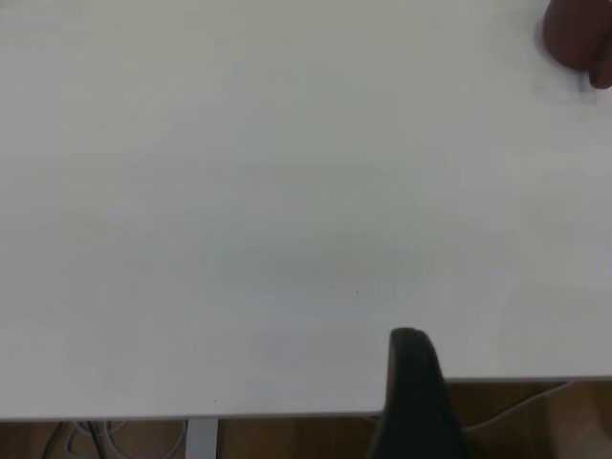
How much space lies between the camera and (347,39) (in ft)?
1.953

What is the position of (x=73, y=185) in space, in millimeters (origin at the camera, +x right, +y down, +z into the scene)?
(-215, -45, 530)

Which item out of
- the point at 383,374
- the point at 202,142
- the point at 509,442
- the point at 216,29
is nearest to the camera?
the point at 383,374

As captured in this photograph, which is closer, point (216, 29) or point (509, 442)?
point (216, 29)

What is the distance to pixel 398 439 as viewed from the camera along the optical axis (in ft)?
0.287

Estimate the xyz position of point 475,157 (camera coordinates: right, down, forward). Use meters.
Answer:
(0.149, -0.072, 0.536)

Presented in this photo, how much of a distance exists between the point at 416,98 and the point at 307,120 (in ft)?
0.351

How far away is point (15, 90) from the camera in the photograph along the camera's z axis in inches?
22.65

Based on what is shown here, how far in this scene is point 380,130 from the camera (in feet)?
1.805

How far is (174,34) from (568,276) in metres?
0.440

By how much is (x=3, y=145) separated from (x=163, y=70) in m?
0.164

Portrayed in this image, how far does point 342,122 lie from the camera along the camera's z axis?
554 mm

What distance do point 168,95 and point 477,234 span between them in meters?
0.319

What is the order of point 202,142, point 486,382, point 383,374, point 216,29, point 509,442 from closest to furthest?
point 383,374 → point 486,382 → point 202,142 → point 216,29 → point 509,442

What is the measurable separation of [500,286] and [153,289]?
0.288 metres

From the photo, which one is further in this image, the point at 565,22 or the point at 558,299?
the point at 565,22

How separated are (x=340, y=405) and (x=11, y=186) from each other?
349 mm

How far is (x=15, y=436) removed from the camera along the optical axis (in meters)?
1.256

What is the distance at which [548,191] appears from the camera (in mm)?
521

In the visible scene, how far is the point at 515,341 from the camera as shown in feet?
1.532

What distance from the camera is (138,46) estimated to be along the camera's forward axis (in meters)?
0.596

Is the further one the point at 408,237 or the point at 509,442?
the point at 509,442

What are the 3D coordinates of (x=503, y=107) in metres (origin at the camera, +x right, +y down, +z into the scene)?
(0.180, -0.122, 0.558)
